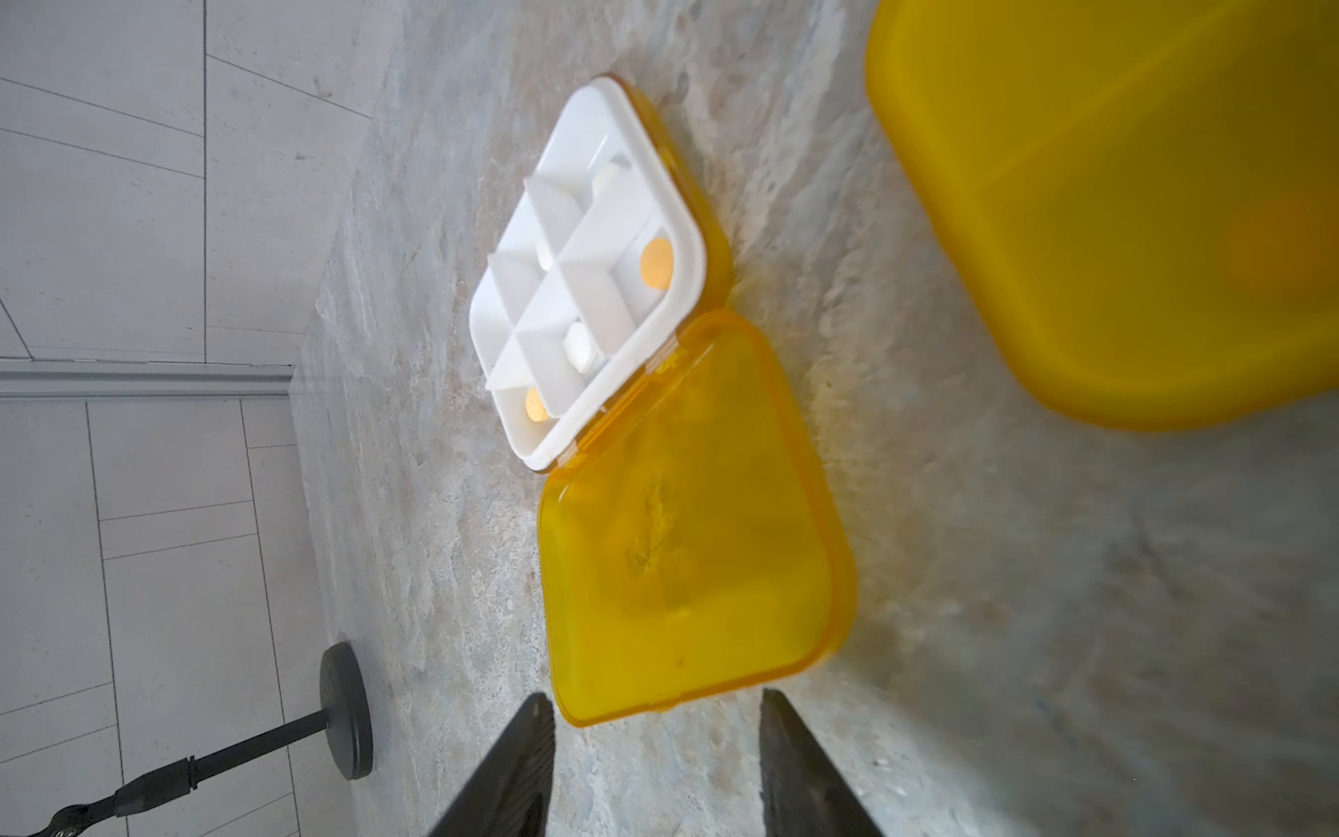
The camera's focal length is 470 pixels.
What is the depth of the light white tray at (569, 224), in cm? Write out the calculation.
Actual span ~ 9.8 cm
Edges: (505, 433), (658, 154)
Apparent span = sqrt((658 - 505)**2 + (433 - 154)**2) = 318 px
Depth = focal length * actual span / apparent span = 470 * 9.8 / 318 = 14.5 cm
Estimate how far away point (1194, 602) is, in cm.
6.7
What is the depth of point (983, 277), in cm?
6.8
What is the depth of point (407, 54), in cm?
25.0
